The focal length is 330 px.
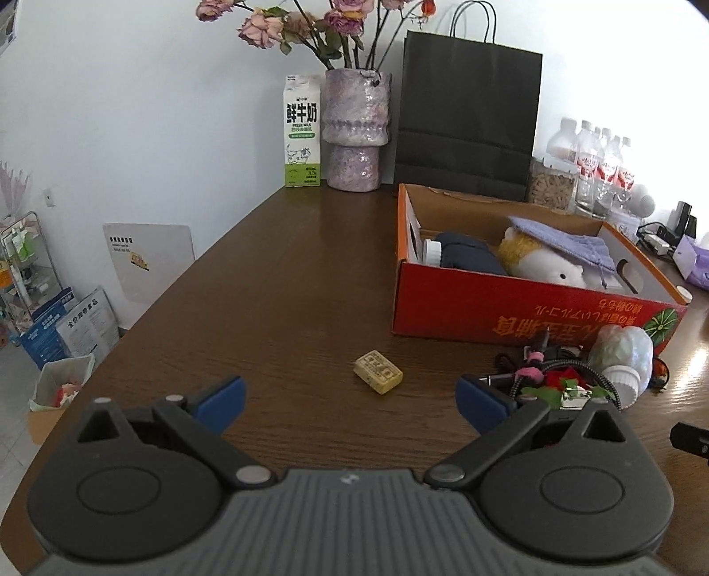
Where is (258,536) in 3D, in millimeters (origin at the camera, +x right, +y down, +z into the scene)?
(-15, 39, 42)

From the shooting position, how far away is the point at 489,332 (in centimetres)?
26.5

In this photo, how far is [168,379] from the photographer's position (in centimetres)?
23.1

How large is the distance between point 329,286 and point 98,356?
4.265 feet

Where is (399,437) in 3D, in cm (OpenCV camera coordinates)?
(3.2, 9.4, 20.2)

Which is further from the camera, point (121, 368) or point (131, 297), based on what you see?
point (131, 297)

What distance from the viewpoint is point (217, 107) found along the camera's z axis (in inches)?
26.16

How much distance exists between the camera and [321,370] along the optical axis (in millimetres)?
250

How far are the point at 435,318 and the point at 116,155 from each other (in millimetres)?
1047

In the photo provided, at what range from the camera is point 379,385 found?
0.746ft

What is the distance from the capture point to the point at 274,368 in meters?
0.250

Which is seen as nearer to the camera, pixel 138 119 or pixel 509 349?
pixel 509 349

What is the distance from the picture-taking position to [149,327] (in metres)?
0.281

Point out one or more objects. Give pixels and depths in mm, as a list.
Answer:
- dark navy pouch (470, 257): 320 mm
- brown wooden table (275, 283): 349 mm
- small yellow rectangular block (378, 371): 234 mm

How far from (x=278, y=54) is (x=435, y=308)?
0.670 m

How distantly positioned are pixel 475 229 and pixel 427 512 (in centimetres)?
44.8

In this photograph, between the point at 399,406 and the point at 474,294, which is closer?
the point at 399,406

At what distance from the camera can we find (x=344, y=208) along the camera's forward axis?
546mm
